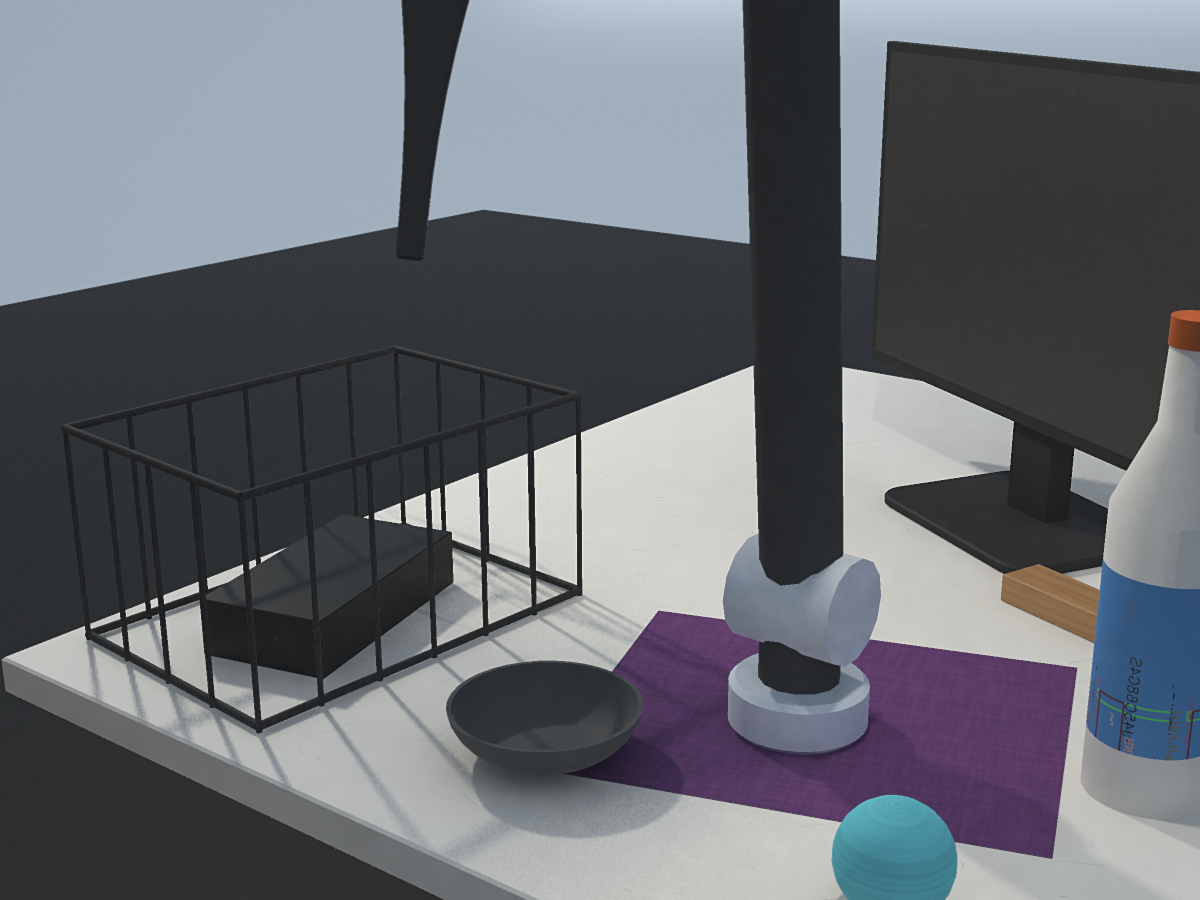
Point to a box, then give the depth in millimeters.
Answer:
[336,595], 1153 millimeters

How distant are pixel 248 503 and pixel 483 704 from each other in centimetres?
252.7

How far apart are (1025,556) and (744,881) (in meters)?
0.539

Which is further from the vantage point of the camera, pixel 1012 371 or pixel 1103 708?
pixel 1012 371

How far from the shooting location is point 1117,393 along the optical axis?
126.5 centimetres

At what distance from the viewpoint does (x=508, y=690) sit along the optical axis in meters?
1.062

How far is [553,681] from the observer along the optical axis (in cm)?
106.9

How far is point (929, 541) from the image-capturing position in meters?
1.378

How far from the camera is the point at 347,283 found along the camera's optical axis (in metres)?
5.705

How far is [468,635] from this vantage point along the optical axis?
1178mm

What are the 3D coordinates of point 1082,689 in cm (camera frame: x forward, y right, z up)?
(110.5, 34.1, -16.9)

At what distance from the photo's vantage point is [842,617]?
0.995 metres

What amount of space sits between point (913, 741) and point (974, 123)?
62.0 cm

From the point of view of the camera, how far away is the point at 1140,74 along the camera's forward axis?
3.930ft

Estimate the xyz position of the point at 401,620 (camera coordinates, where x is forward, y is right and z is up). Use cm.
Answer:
(121.8, -15.4, -13.3)

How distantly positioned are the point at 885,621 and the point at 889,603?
36 mm

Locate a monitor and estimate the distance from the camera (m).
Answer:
[1034,274], 1.346 m

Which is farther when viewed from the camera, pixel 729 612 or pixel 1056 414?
pixel 1056 414
